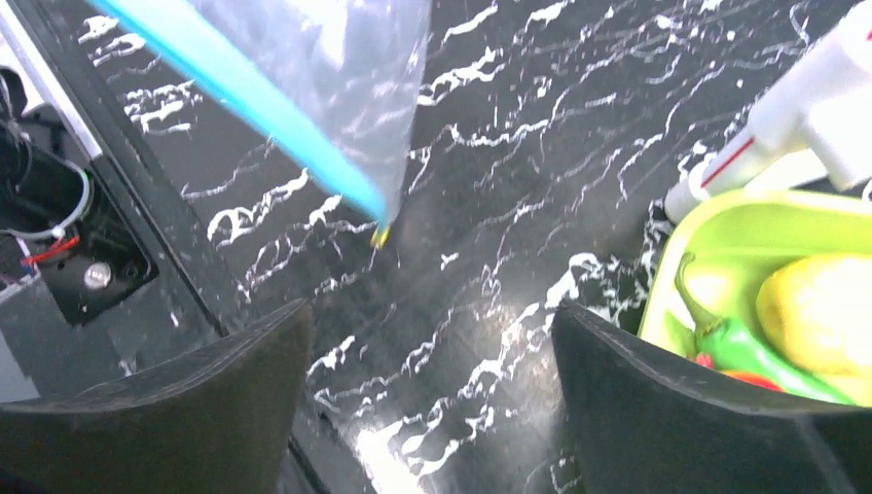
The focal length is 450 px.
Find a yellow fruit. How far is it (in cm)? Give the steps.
Location: (812, 297)
Endpoints: (813, 256), (813, 373)
Span in the image = 373 - 256 = 117 px
Physical span: about 6.8 cm
Distance = focal length * physical span / span in the image = 450 * 6.8 / 117 = 26.2 cm
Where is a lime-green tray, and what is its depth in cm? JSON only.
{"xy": [749, 231], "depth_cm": 27.0}
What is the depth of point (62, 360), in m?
0.317
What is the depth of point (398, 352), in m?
0.309
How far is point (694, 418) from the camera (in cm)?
6.8
